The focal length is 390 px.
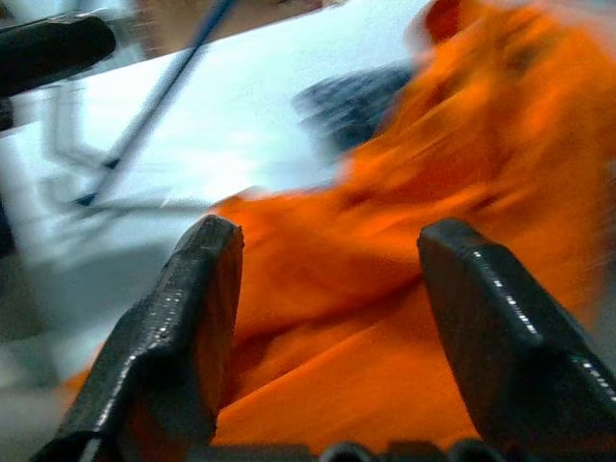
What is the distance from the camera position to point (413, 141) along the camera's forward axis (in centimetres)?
19.8

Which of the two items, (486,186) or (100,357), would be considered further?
(486,186)

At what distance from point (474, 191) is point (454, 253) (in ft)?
0.357

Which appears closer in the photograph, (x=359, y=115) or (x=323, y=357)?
(x=323, y=357)

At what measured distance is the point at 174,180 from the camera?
32.2 cm

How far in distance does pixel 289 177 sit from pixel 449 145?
0.159 metres

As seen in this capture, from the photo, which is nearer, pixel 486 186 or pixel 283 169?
pixel 486 186

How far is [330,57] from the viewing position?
46.2 centimetres

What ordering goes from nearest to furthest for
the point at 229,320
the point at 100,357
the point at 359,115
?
the point at 100,357
the point at 229,320
the point at 359,115

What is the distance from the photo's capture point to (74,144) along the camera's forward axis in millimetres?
362

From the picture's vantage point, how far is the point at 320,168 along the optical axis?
0.320 m

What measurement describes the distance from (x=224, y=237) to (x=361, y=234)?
0.095 metres

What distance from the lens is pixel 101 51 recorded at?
22.3 centimetres

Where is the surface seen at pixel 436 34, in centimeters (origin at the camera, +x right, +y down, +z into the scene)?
(10.0, -14.8, 30.0)

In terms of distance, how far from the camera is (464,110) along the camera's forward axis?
0.611 ft

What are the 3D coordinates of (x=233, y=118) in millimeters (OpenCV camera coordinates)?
(-72, -104, 379)

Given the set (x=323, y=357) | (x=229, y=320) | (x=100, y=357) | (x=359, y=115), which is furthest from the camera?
(x=359, y=115)

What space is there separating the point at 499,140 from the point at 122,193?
27.4cm

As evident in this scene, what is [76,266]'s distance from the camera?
0.890ft

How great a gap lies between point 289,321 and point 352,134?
194mm

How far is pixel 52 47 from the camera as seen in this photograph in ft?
0.691

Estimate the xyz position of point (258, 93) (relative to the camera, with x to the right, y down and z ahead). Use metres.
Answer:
(-0.052, -0.139, 0.411)
